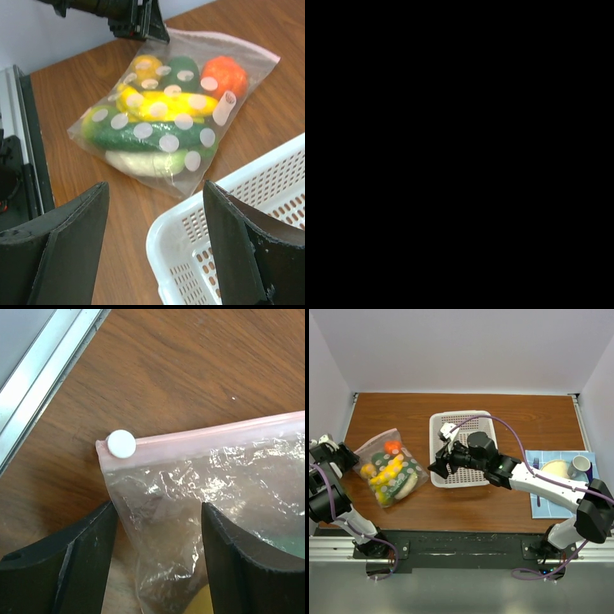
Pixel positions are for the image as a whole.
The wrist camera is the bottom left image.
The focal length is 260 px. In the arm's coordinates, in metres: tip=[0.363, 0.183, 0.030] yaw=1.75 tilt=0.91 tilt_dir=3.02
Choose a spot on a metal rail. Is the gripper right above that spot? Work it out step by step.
Metal rail: at (19, 417)
Spot straight below the gripper: (154, 505)
Error right in the picture ~ -0.074 m
Error up in the picture ~ 0.050 m
Picture right, in the arm's axes = (cos(yaw), sin(yaw)) = (cos(1.75), sin(1.75)) = (-0.178, 0.984)
Picture up, in the arm's axes = (-sin(yaw), cos(yaw)) = (-0.984, -0.178)
Move = error right * picture right + error up * picture up = -0.074 * (-0.178, 0.984) + 0.050 * (-0.984, -0.178) = (-0.036, -0.082) m
New position = tip + move = (0.363, 0.183) + (-0.036, -0.082) = (0.327, 0.101) m
Length of the move = sqrt((-0.036)**2 + (-0.082)**2) = 0.090 m
Lined up (within 0.02 m)? 0.090 >= 0.02, so no
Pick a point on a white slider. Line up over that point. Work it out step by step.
White slider: at (121, 443)
Spot straight below the gripper: (154, 505)
Error right in the picture ~ -0.023 m
Error up in the picture ~ 0.036 m
Picture right, in the arm's axes = (cos(yaw), sin(yaw)) = (cos(1.75), sin(1.75)) = (-0.178, 0.984)
Picture up, in the arm's axes = (-sin(yaw), cos(yaw)) = (-0.984, -0.178)
Move = error right * picture right + error up * picture up = -0.023 * (-0.178, 0.984) + 0.036 * (-0.984, -0.178) = (-0.031, -0.029) m
New position = tip + move = (0.363, 0.183) + (-0.031, -0.029) = (0.332, 0.154) m
Length of the move = sqrt((-0.031)**2 + (-0.029)**2) = 0.042 m
Lined up before the move (within 0.02 m)? 0.042 >= 0.02, so no
